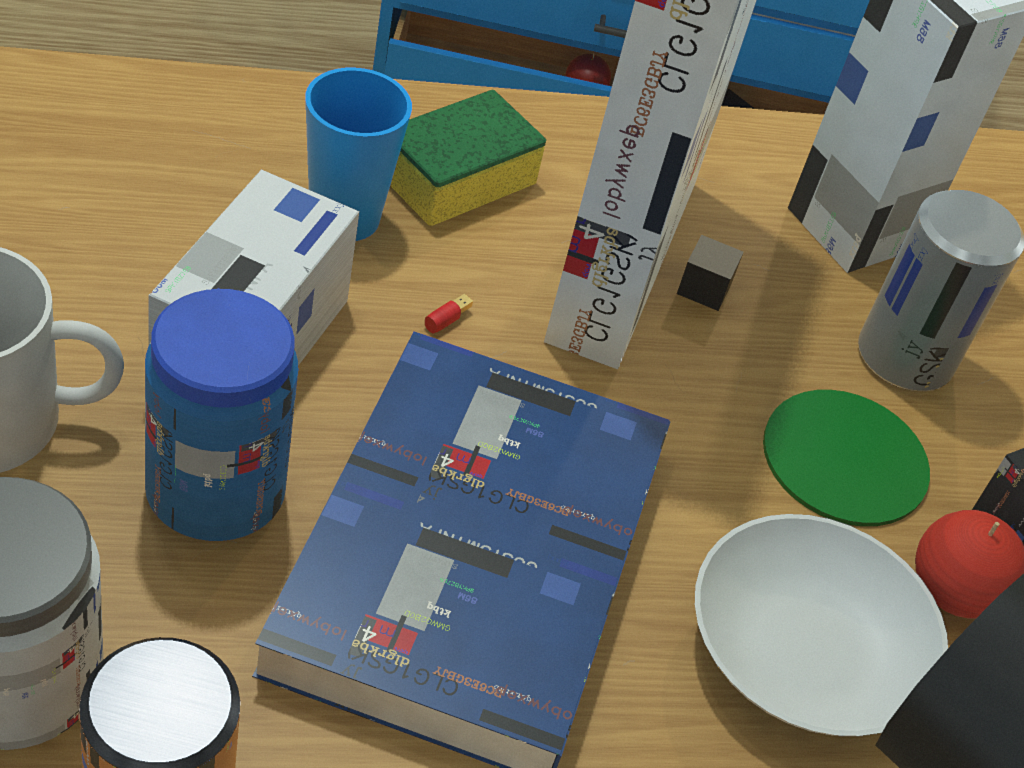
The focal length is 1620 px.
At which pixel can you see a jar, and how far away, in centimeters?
(219, 413), 79.9 centimeters

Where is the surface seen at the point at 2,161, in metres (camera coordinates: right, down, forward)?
(-0.329, -0.144, 1.047)

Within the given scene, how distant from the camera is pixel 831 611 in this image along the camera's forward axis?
0.91m

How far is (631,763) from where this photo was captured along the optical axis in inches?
32.79

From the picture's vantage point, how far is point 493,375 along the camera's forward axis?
952mm

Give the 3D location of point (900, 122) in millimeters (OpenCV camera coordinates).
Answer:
(246, -165, 1025)

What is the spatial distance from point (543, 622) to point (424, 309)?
25.8 centimetres

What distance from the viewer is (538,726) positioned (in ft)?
2.63

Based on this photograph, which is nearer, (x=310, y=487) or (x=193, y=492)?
(x=193, y=492)

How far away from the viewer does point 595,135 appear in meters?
1.17

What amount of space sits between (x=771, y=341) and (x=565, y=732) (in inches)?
13.93

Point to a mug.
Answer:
(36, 362)

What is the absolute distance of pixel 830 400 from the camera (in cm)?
102.4

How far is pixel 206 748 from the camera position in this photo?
66.6 cm

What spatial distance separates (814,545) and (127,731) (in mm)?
424

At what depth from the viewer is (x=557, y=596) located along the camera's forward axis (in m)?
0.85

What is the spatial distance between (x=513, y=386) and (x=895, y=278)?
25.4cm

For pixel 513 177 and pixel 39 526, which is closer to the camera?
pixel 39 526

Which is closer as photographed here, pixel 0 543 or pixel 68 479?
pixel 0 543
